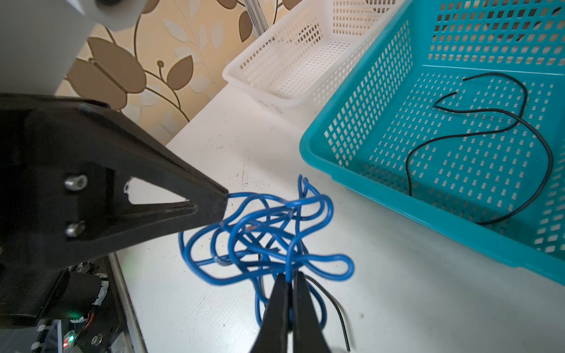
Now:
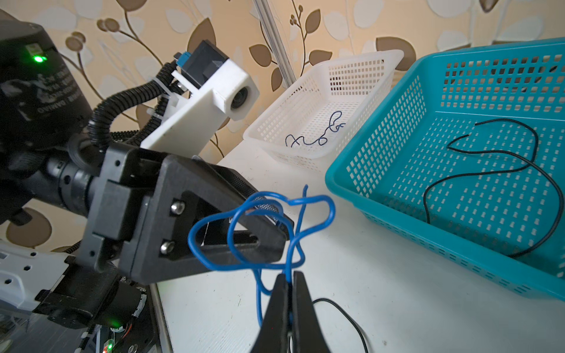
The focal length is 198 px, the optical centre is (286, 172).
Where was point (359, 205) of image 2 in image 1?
[338, 178]
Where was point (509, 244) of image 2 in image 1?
[489, 209]
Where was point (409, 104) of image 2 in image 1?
[395, 55]
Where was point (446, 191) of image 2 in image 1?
[429, 156]
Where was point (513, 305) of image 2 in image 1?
[489, 272]
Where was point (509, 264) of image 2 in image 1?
[504, 243]
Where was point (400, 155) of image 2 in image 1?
[383, 116]
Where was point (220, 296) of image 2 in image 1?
[191, 278]
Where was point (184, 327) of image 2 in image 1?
[153, 312]
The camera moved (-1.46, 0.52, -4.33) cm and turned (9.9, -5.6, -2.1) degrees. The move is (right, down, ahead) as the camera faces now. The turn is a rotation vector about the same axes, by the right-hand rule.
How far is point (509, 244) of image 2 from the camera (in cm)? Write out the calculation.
Same point in image 1: (489, 209)
Lens distortion: small
Without the rotation = (489, 209) rotated by (-9.9, 5.6, 2.1) degrees = (545, 262)
Disparity in x = 545 - 509 = 36 px
Pixels from centre = 545 - 286 = 259 px
Depth = (focal length * move right - pixels from centre * move ahead) / disparity = (198 * (-1.46) - 259 * (-4.33)) / 36 = (-289.08 - (-1121.47)) / 36 = 832.39 / 36 = 23.1 cm
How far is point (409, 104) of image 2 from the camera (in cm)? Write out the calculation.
Same point in image 1: (395, 55)
Lens distortion: small, but non-square pixels can throw off triangulation
Depth ~ 37.8 cm
